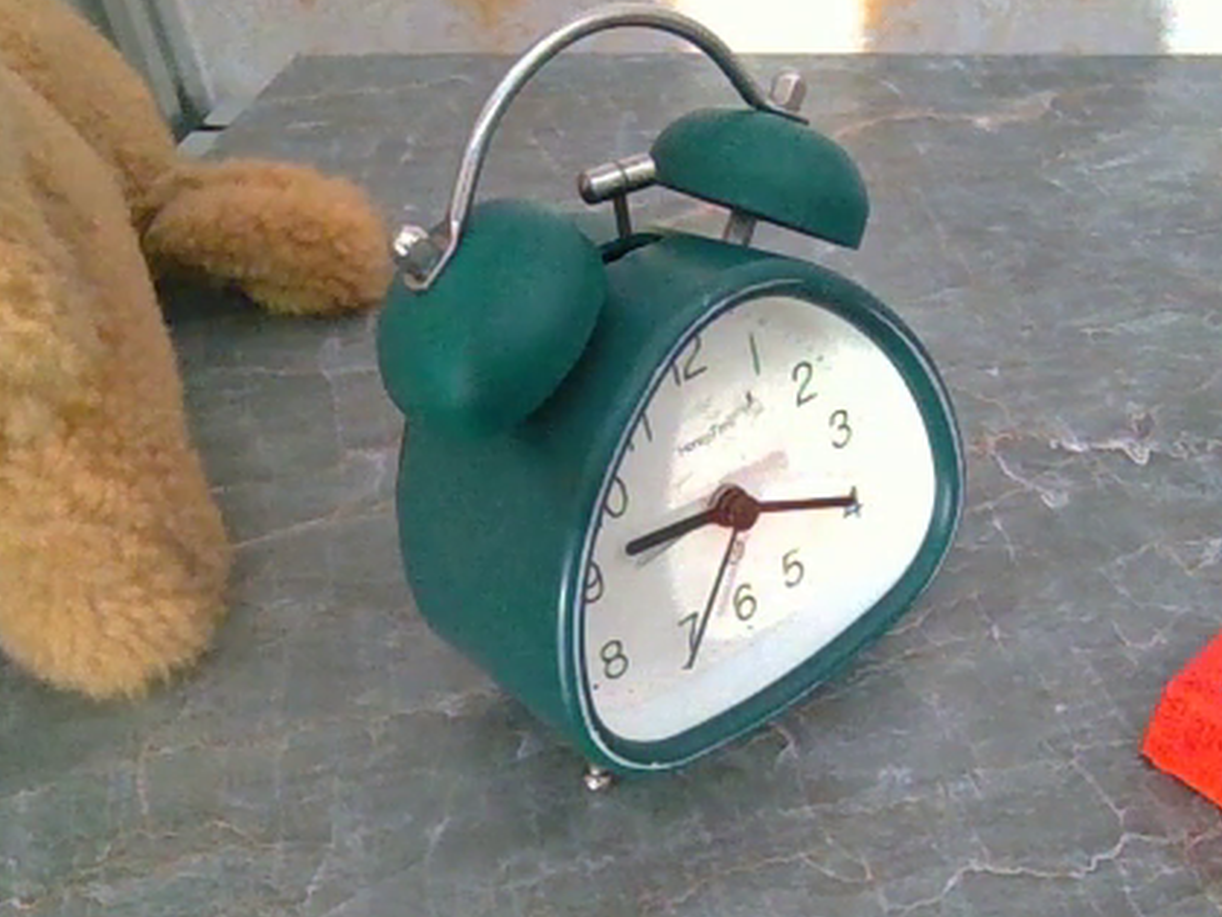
Q: How wide do my fingers need to spread to hold the green alarm clock seen at x=685, y=470? I need it in centimetres. Format: JSON
A: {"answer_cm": 8.1}
Q: What's the camera depth reading for the green alarm clock seen at x=685, y=470? I need it in centimetres. Format: JSON
A: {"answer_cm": 17.6}
